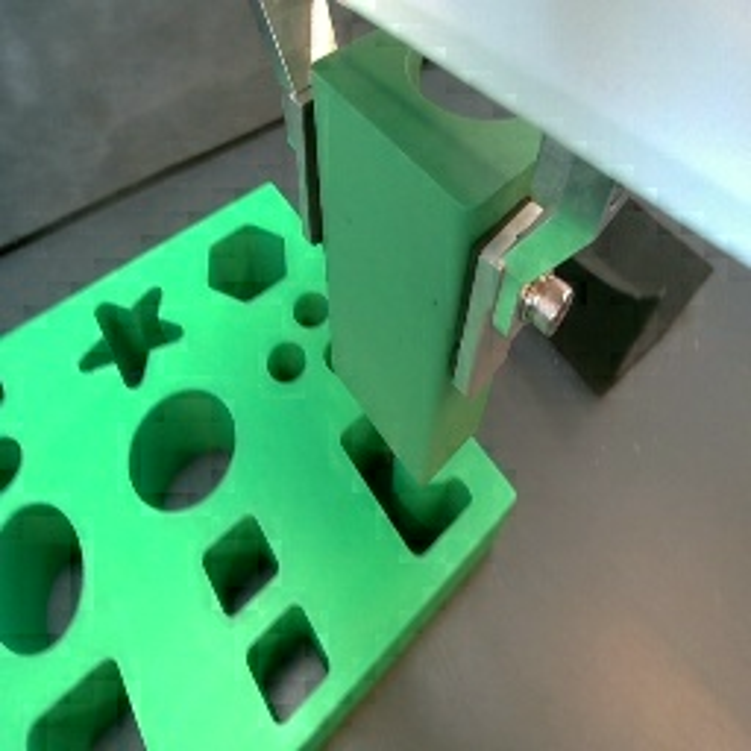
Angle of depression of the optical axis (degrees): 54
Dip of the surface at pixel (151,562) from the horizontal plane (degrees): 0
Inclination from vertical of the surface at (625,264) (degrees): 41
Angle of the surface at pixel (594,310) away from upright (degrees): 1
